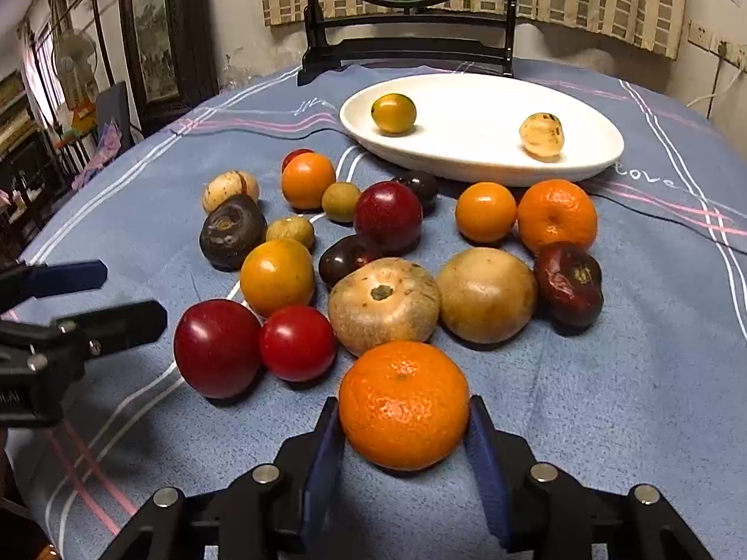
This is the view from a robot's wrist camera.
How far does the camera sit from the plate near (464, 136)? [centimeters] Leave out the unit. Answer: 28.9
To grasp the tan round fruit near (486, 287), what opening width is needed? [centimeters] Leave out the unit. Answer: 4.1
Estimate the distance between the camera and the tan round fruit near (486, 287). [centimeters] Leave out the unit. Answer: 13.9
